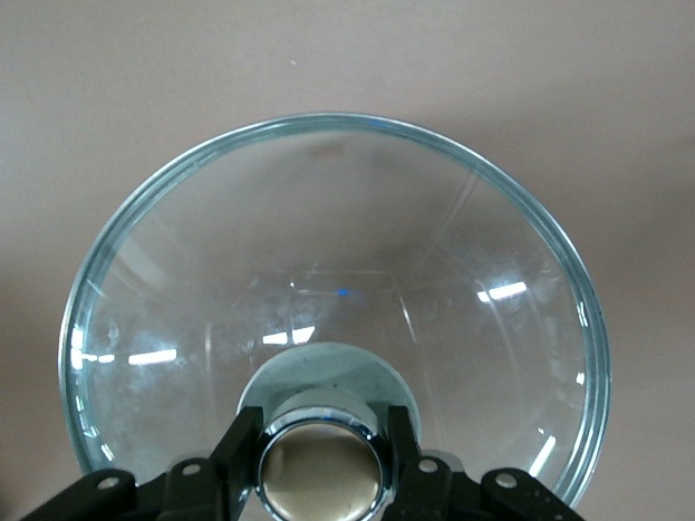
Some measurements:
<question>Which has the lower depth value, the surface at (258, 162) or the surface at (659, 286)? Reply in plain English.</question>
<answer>Measured from the camera, the closer of the surface at (258, 162) and the surface at (659, 286) is the surface at (258, 162).</answer>
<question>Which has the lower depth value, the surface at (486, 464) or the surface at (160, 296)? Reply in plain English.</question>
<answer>Measured from the camera, the closer of the surface at (486, 464) and the surface at (160, 296) is the surface at (160, 296).</answer>
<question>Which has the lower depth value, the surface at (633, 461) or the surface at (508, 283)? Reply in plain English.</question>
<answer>Measured from the camera, the closer of the surface at (633, 461) and the surface at (508, 283) is the surface at (508, 283).</answer>
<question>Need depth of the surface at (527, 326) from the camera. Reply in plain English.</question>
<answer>From the viewpoint of this photo, the surface at (527, 326) is 27.6 centimeters away.</answer>
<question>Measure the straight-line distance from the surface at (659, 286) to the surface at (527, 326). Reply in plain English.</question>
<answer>From the surface at (659, 286) to the surface at (527, 326) it is 14.9 centimeters.</answer>
